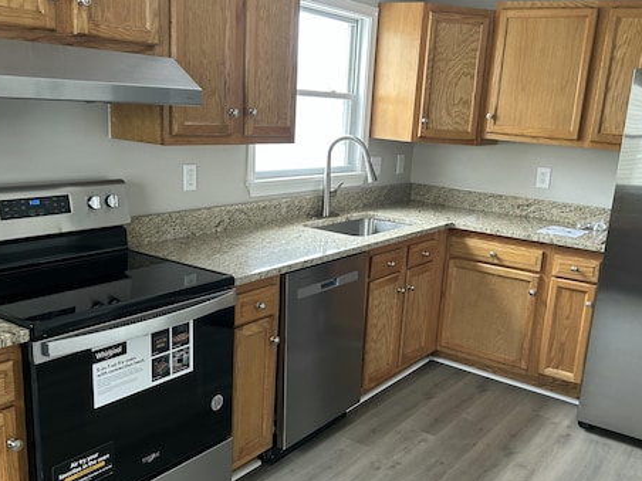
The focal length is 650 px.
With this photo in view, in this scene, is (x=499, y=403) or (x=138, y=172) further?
(x=499, y=403)

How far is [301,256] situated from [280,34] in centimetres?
90

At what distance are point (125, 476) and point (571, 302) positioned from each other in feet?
7.54

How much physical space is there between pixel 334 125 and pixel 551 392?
192 centimetres

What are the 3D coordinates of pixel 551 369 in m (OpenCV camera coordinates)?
(1.23, 0.69, 3.36)

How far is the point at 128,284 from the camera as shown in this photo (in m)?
2.09

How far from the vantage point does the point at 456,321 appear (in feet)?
12.0

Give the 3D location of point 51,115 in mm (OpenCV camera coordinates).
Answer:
(-907, -421, 2308)

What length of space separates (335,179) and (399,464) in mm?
1635

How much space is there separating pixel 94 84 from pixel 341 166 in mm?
2055

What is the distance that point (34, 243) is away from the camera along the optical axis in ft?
7.29

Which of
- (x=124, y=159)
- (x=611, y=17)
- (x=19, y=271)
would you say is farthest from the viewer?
(x=611, y=17)

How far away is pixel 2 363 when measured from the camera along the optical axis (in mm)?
1658

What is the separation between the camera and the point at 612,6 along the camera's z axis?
3214mm

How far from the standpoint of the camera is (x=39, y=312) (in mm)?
1780

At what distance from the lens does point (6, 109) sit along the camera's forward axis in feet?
7.16

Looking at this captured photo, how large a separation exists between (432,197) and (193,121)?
2.21 meters

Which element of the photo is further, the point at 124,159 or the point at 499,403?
the point at 499,403

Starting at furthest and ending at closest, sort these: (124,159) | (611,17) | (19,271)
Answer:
(611,17), (124,159), (19,271)

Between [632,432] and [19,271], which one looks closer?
[19,271]

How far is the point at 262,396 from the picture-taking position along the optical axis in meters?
2.51

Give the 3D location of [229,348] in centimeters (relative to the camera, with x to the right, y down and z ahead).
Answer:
(-31, 37, 225)

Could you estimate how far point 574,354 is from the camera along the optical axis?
3275mm
